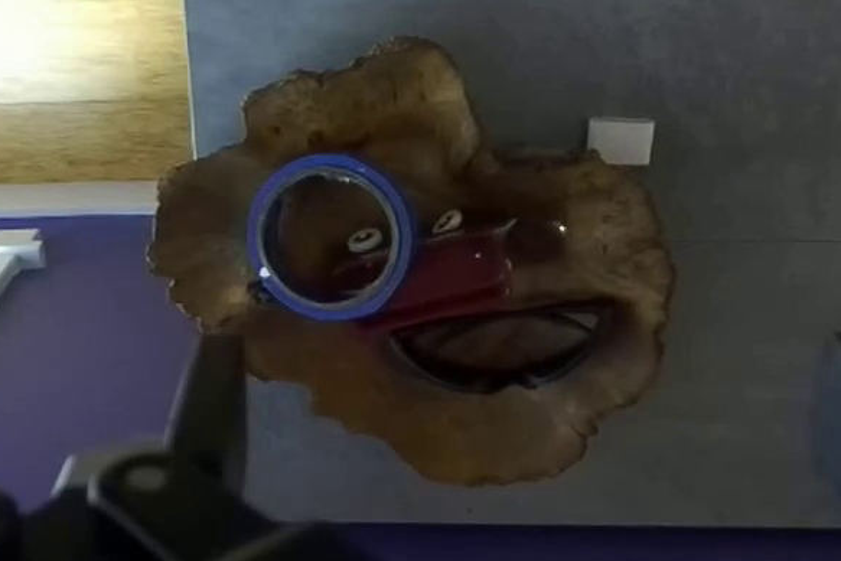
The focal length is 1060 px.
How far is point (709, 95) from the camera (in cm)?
62.3
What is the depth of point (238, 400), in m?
0.14
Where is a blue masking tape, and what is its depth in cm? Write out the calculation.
Pixel: (329, 165)
Edges: (248, 237), (416, 237)
Span in the image = 416 - 248 = 168 px
True span ≈ 9.7 cm
Distance from the camera = focal length × true span / span in the image = 1060 × 9.7 / 168 = 61.2 cm
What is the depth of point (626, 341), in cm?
64.9
